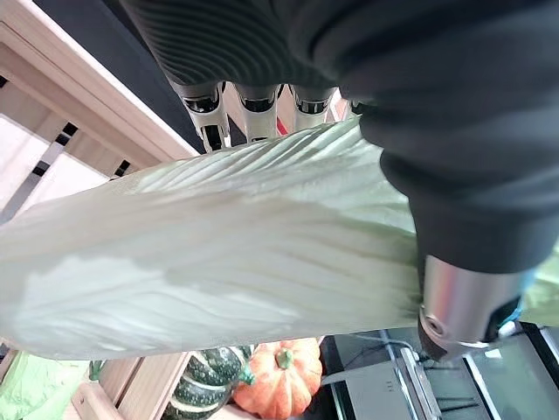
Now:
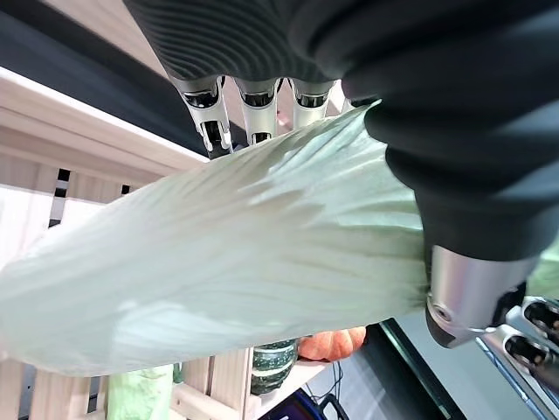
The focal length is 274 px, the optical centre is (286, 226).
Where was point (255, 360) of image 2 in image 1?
[178, 388]
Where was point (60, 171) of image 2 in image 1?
[68, 124]
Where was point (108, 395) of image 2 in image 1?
[9, 368]
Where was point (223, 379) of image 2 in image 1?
[138, 394]
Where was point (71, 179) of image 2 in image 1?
[75, 136]
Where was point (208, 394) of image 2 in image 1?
[116, 405]
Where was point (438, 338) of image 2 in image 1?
on the gripper
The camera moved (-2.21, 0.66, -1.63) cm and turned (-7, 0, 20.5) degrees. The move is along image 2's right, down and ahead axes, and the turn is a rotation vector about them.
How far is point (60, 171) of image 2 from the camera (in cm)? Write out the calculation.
Match in image 1: (68, 124)
Lens distortion: small
Without the rotation = (68, 124) rotated by (7, 0, -20.5) degrees = (31, 173)
Shift in x = 31 - 60 = -29 px
Pixels from centre = 31 - 286 = -255 px
Depth = (focal length * move right - pixels from centre * move ahead) / shift = (274 * (-2.21) - (-255) * (-1.63)) / (-29) = (-605.54 - 415.65) / (-29) = -1021.19 / (-29) = 35.2 cm
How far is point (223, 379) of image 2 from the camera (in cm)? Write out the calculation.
Match in image 1: (138, 394)
Lens distortion: small
Without the rotation = (138, 394) rotated by (7, 0, -20.5) degrees = (206, 389)
Shift in x = 206 - 223 = -17 px
Pixels from centre = 206 - 286 = -80 px
Depth = (focal length * move right - pixels from centre * move ahead) / shift = (274 * (-2.21) - (-80) * (-1.63)) / (-17) = (-605.54 - 130.4) / (-17) = -735.94 / (-17) = 43.3 cm
